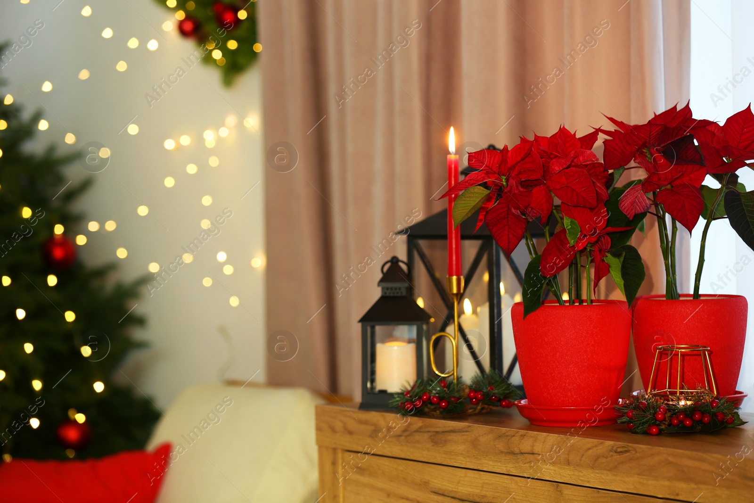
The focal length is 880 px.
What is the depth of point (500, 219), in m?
1.182
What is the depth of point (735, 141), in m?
1.092
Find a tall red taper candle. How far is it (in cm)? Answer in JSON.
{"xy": [451, 200], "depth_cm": 132.3}
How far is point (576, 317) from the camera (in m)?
1.149
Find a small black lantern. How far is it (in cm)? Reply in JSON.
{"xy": [392, 339], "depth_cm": 145.7}
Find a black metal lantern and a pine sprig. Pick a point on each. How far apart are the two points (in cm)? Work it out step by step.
Black metal lantern: pixel (477, 269), depth ≈ 150.5 cm
Pine sprig: pixel (677, 414), depth ≈ 108.7 cm
Offset across the image ≈ 26.2 cm
Depth offset = 150.5 − 108.7 = 41.8 cm
Total distance = √(offset across the image² + depth offset²) = √(26.2² + 41.8²) = 49.3 cm
